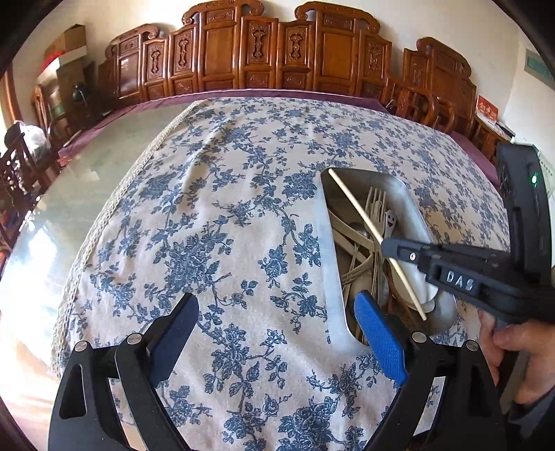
### The cream cloth at (x=243, y=215) — depth?
A) 6.2 cm
B) 3.0 cm
C) 13.0 cm
D) 27.0 cm
D) 27.0 cm

### The point at (x=206, y=400) — depth?
A) 9.3 cm
B) 20.8 cm
C) 13.9 cm
D) 31.2 cm
C) 13.9 cm

### The point at (x=234, y=377) — depth?
A) 10.8 cm
B) 15.5 cm
C) 7.6 cm
D) 5.3 cm
B) 15.5 cm

### The point at (x=183, y=226) — depth?
A) 95.0 cm
B) 25.7 cm
C) 13.3 cm
D) 49.4 cm
B) 25.7 cm

### The point at (x=359, y=246) — depth?
A) 11.8 cm
B) 6.2 cm
C) 22.7 cm
C) 22.7 cm

### The point at (x=400, y=365) — depth?
A) 10.8 cm
B) 3.4 cm
C) 6.0 cm
C) 6.0 cm

### Please report the distance between the lens and the point at (x=255, y=206).
A) 71.9 cm
B) 115.9 cm
C) 27.7 cm
D) 44.6 cm
C) 27.7 cm

